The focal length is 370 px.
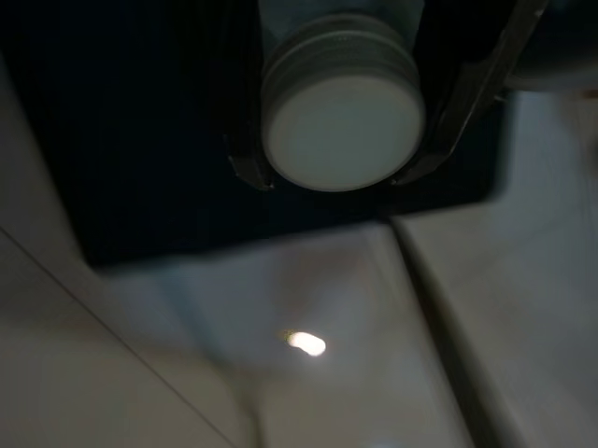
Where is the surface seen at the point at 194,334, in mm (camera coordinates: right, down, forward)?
(-257, 267, 899)

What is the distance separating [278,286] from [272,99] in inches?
33.24

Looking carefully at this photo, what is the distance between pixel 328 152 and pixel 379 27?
0.03 m

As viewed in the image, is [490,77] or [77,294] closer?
[490,77]

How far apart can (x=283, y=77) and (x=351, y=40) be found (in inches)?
0.57

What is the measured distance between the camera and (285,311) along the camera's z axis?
92.6 cm

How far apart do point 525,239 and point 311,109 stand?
1.15 metres

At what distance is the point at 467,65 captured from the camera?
6.4cm

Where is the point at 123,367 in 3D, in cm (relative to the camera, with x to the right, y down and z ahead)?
(-43.0, 34.7, 89.3)

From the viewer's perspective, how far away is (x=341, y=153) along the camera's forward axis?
0.266 feet

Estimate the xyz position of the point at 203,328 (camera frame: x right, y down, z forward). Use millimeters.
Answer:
(-235, 250, 897)

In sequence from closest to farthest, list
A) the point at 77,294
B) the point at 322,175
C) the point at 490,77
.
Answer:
the point at 490,77
the point at 322,175
the point at 77,294

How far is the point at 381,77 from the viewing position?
2.64 inches

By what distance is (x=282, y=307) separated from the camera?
92.1 centimetres

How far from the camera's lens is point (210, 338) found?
0.91 meters

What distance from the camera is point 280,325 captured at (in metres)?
0.94

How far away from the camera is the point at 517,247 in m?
1.04

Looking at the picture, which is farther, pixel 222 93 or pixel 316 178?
pixel 316 178

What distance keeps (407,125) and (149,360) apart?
0.98 metres

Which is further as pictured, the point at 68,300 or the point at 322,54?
the point at 68,300

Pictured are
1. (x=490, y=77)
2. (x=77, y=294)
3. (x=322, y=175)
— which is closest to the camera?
(x=490, y=77)

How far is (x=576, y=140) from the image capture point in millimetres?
944

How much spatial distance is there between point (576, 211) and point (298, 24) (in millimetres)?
1238
